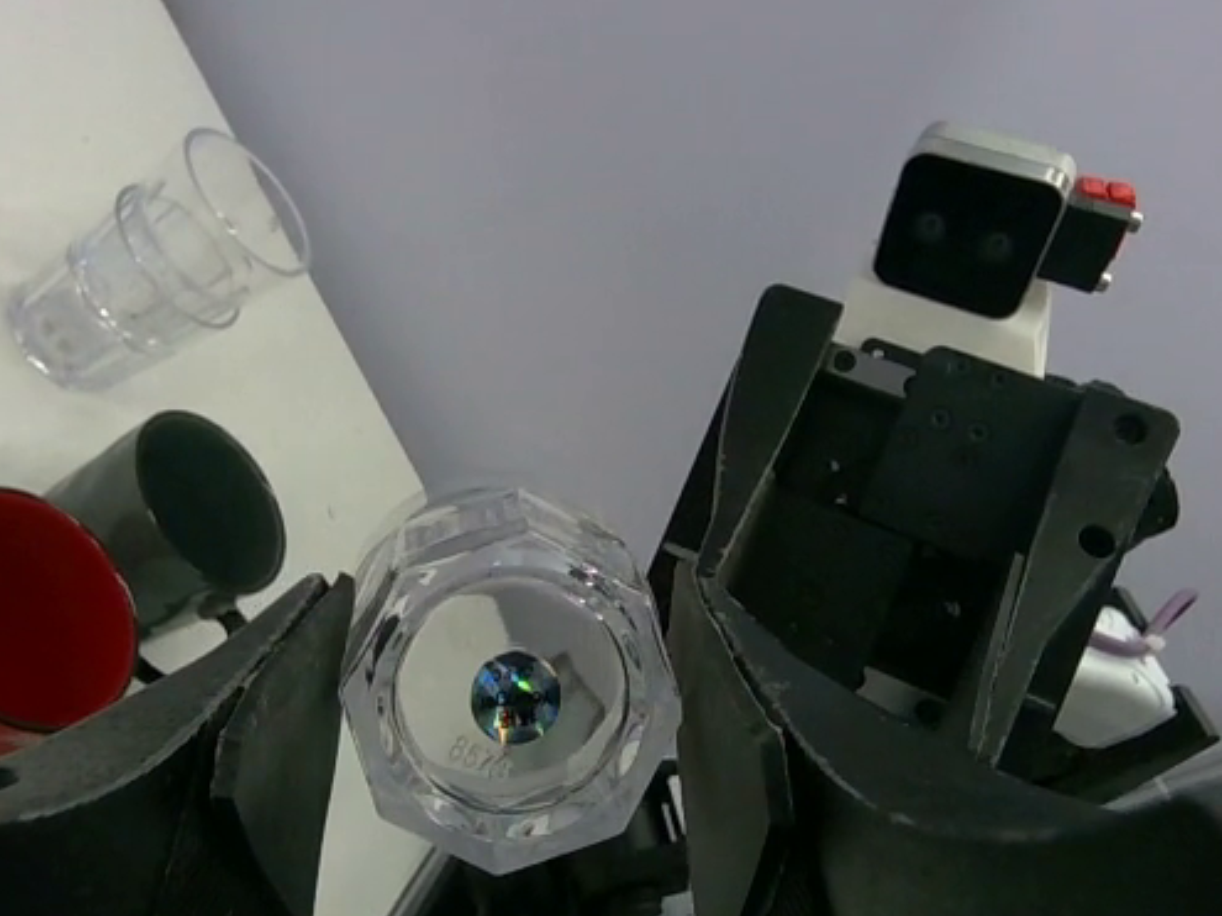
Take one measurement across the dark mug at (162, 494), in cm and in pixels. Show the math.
Physical size ≈ 8.1 cm
Endpoints: (124, 438), (233, 600)
Size in pixels = √((233 - 124)² + (600 - 438)²) = 195 px
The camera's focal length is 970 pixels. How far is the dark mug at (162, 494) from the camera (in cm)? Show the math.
Depth = focal length × physical size / size in pixels = 970 × 8.1 / 195 = 40.3 cm
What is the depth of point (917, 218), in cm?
25.5
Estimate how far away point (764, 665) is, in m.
0.10
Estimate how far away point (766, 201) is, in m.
0.78
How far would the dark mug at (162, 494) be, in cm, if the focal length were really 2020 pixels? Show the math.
Depth = focal length × physical size / size in pixels = 2020 × 8.1 / 195 = 83.9 cm
